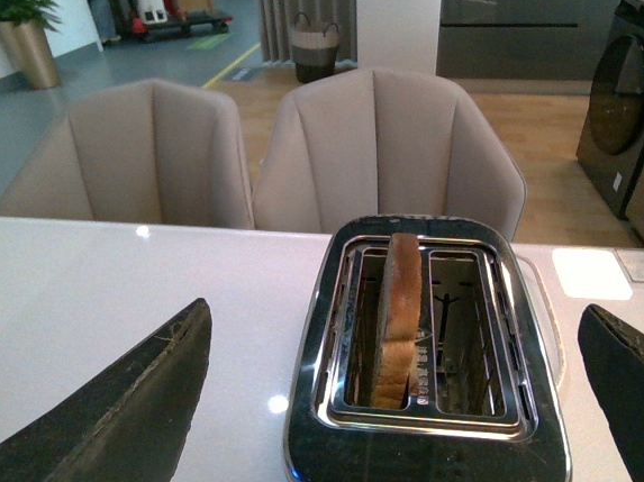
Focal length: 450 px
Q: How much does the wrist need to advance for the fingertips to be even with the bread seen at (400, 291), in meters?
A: 0.134
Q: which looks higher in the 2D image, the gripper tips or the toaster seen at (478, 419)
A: the gripper tips
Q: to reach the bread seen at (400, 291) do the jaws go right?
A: yes
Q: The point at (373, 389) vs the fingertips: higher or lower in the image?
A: lower
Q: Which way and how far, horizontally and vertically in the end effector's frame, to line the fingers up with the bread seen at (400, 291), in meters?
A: right 0.018 and down 0.103
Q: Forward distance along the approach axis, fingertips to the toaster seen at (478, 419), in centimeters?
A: 7.8
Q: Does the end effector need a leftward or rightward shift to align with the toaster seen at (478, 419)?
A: right
